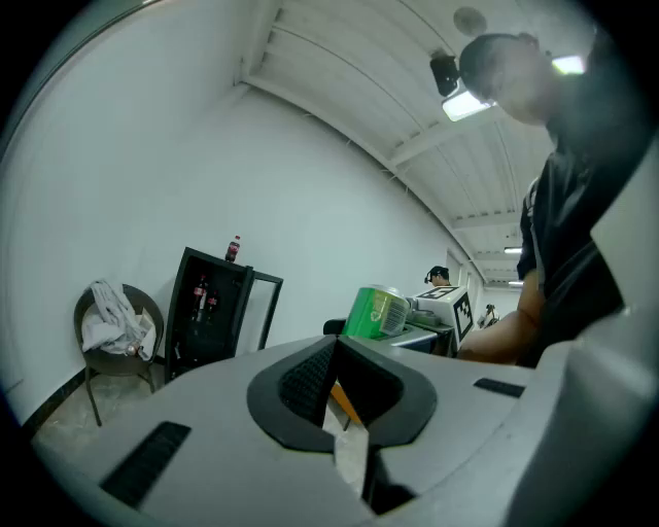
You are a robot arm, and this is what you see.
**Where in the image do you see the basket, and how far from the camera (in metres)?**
I don't see the basket anywhere in the frame.

**Where in the image can you see the can?**
(x=376, y=311)

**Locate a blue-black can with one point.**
I can't tell, because I don't see any blue-black can.

